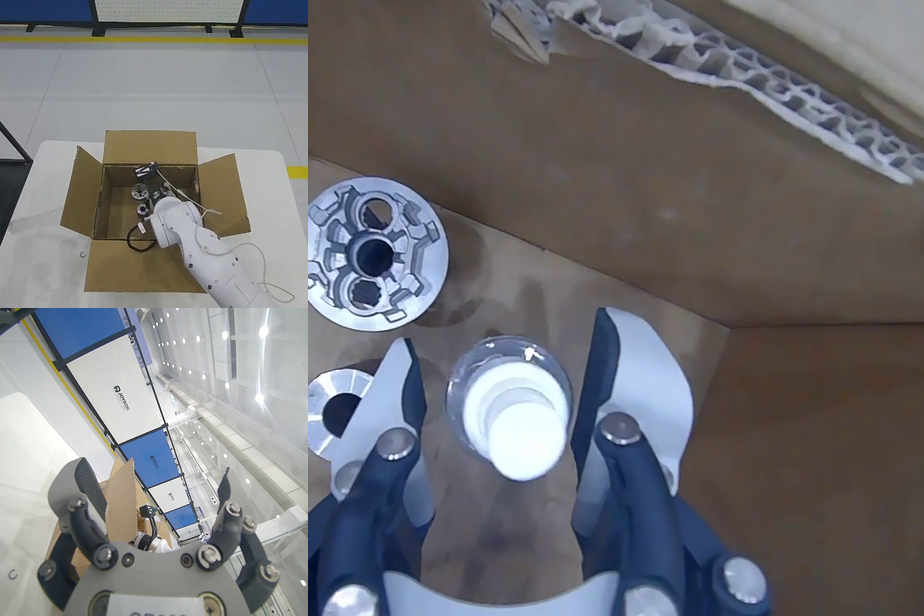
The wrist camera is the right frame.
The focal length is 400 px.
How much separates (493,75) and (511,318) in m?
0.136

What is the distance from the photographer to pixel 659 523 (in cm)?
7.1

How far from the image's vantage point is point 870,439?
0.155 metres

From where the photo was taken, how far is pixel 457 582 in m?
0.193

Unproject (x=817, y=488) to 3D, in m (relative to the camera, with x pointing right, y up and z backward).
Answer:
(0.074, -0.068, -0.164)

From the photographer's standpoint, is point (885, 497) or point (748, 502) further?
point (748, 502)

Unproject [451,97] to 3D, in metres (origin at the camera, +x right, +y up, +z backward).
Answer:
(-0.041, 0.053, -0.096)

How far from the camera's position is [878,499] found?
0.144m

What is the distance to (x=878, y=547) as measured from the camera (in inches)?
5.38

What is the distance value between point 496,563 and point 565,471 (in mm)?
60

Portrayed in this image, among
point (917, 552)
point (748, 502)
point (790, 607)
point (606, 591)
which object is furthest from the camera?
point (748, 502)

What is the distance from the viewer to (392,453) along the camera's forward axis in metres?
0.075

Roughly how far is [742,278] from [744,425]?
0.273 ft

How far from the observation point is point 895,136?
80 millimetres

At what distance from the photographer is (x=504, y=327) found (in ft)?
0.666

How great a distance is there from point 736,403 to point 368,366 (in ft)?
0.610

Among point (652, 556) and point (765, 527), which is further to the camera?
point (765, 527)

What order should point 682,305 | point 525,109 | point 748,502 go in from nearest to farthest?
point 525,109 → point 748,502 → point 682,305

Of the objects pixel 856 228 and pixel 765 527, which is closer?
pixel 856 228

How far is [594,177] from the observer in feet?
0.387

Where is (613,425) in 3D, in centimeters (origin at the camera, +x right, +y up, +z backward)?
(-0.1, -2.6, -8.8)

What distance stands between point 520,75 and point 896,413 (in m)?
0.156

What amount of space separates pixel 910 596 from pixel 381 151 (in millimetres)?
226
